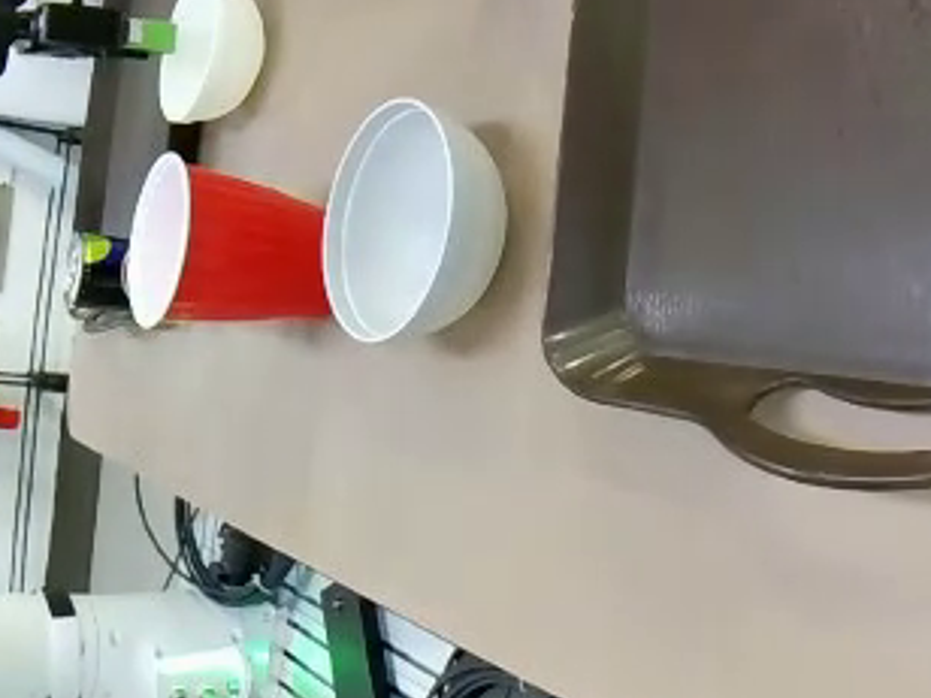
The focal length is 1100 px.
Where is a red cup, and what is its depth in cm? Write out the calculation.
Location: (228, 246)
Edge pixels: (218, 173), (228, 318)
Size in pixels = √((228 − 218)² + (318 − 173)²) = 145 px
True size ≈ 7.8 cm
Depth = focal length × true size ÷ size in pixels = 1100 × 7.8 ÷ 145 = 59.2 cm
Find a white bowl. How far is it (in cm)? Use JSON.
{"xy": [409, 213], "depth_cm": 54.0}
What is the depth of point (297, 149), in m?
0.689
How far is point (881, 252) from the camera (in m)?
0.306
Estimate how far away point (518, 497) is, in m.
0.468
